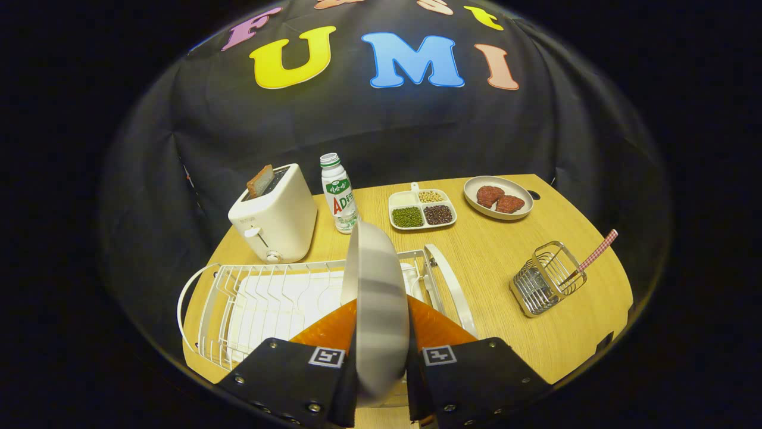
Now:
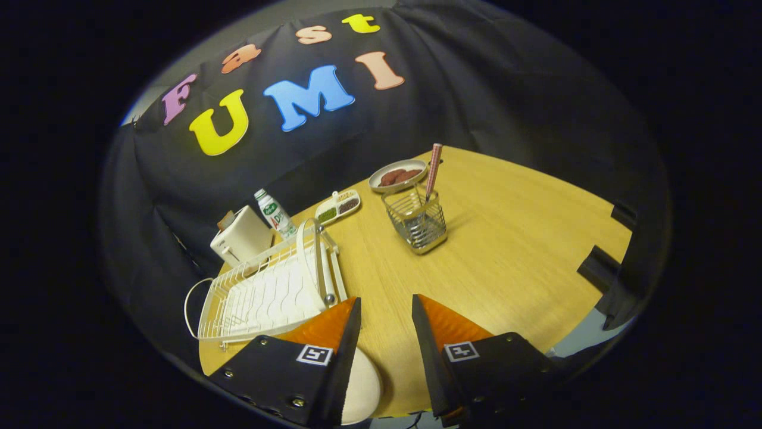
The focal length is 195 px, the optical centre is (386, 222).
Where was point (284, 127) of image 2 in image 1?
[373, 82]
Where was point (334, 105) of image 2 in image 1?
[440, 81]
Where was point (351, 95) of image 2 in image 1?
[462, 78]
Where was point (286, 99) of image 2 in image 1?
[388, 52]
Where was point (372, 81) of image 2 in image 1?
[487, 74]
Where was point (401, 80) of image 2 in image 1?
[516, 86]
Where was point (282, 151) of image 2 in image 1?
[359, 108]
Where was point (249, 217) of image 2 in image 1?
[297, 186]
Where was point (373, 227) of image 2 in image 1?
[476, 262]
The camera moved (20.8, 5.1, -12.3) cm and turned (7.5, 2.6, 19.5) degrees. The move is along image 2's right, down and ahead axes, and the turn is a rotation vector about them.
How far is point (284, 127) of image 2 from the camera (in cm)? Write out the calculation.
In image 1: (373, 82)
Lens distortion: too large to triangulate
Depth by eye ≈ 64.6 cm
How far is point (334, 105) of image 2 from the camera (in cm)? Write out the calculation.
In image 1: (440, 81)
Lens distortion: too large to triangulate
Depth by eye ≈ 68.4 cm
